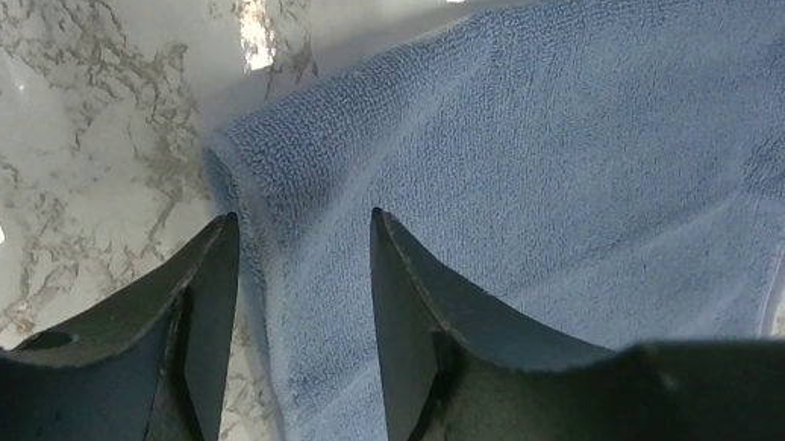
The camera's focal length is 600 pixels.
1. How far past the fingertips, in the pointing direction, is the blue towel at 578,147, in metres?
0.054 m.
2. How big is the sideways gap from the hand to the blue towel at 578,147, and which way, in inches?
Right 3.8 in.
